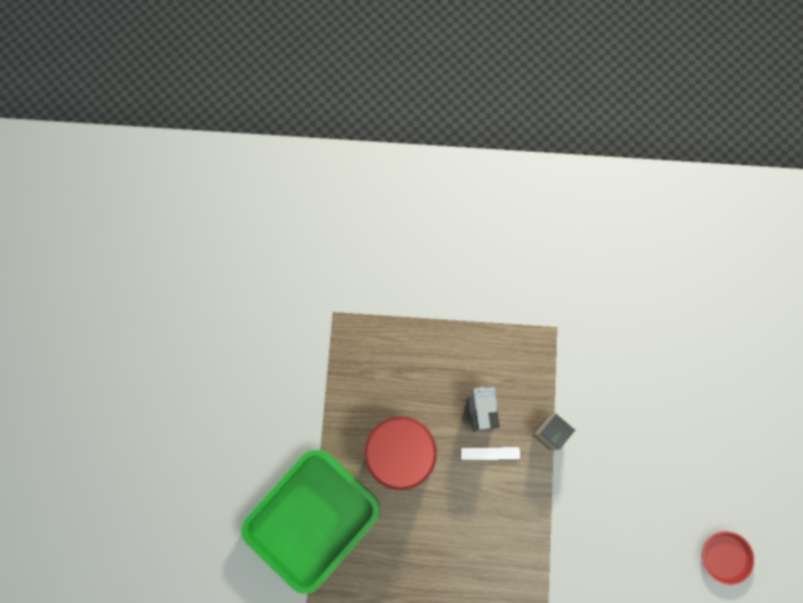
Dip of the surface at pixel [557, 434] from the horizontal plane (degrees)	0
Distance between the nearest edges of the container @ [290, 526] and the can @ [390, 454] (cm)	1.8
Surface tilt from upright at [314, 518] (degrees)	90
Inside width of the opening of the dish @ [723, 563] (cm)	5.2
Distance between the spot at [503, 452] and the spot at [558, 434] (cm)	8.0
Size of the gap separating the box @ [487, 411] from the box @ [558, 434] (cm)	4.5
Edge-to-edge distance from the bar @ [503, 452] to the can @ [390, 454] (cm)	3.0
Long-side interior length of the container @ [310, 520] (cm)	11.6
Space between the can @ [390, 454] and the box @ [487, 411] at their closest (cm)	4.7
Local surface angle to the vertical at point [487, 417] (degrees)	90
